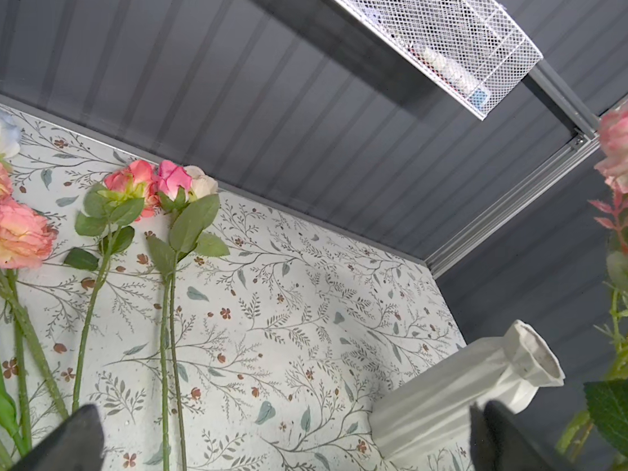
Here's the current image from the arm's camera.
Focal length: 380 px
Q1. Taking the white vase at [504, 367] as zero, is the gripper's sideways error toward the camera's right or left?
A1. left

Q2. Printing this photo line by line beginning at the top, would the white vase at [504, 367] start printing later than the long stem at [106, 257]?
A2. yes

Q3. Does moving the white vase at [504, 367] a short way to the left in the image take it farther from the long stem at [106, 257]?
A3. no

